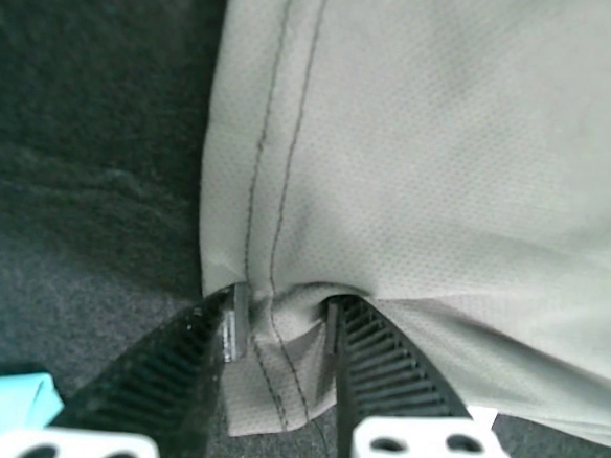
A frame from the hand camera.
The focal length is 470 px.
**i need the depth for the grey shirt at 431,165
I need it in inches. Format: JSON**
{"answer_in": 5.0}

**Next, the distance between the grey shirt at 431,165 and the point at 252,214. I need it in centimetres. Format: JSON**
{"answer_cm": 5.0}

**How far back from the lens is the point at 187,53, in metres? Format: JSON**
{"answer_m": 0.120}

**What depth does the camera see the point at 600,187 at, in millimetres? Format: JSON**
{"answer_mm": 139}

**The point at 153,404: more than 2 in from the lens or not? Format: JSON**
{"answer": true}

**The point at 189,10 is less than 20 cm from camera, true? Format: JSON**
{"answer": true}

